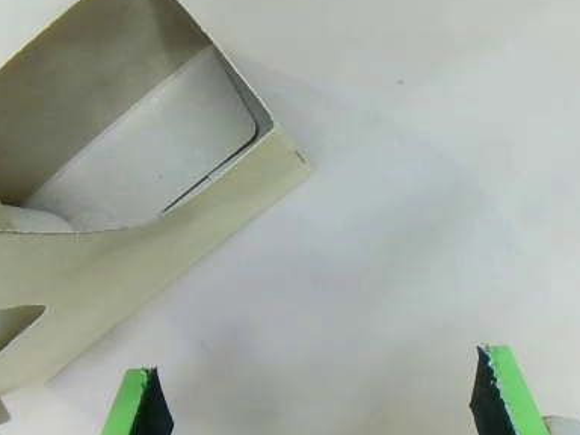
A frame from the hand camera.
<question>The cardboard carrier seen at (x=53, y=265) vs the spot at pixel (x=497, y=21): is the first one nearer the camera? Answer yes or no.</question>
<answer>Yes</answer>
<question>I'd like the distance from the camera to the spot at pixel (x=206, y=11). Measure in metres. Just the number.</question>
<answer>0.263</answer>
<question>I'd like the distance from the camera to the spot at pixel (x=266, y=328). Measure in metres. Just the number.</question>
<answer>0.243</answer>
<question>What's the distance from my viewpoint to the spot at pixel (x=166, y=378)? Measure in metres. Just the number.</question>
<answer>0.249</answer>
